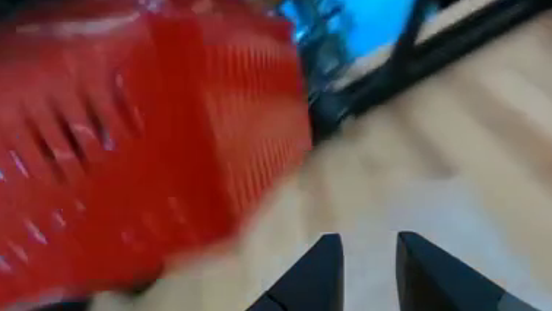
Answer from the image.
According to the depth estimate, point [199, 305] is 52.1 cm from the camera.
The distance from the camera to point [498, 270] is 34.4 cm.
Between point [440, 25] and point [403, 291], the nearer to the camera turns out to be point [403, 291].
